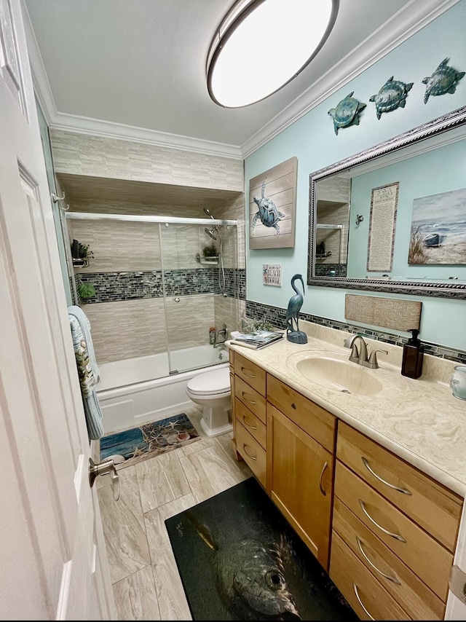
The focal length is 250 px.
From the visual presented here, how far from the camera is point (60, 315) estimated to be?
0.64 meters

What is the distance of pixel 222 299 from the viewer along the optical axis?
3.04m

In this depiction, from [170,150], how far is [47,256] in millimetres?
1895

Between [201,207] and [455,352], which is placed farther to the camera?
[201,207]

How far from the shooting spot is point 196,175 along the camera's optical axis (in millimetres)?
2176

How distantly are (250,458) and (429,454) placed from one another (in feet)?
3.59

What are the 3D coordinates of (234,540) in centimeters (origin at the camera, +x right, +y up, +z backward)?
(1, -112, -122)

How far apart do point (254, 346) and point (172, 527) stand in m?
1.06

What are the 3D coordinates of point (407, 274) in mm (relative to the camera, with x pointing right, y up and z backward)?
(830, 175, -1190)

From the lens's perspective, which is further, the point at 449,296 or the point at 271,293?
the point at 271,293

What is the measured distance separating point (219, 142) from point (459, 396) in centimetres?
236

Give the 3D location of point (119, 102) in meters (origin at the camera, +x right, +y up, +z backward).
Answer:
(-0.73, 1.34, -1.61)

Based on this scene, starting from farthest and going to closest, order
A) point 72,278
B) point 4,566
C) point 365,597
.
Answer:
point 72,278, point 365,597, point 4,566

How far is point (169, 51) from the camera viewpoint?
1254mm

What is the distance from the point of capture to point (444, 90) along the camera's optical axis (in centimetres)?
101

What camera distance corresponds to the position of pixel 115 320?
9.29 feet

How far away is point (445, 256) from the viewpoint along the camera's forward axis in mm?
1062

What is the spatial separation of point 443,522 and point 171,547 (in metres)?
1.18

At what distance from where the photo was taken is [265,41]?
1021 mm

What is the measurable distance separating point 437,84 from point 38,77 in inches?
74.7

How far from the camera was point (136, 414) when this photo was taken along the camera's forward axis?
225 centimetres

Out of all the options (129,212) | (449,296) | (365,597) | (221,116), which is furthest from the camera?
(129,212)

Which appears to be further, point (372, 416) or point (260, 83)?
point (260, 83)
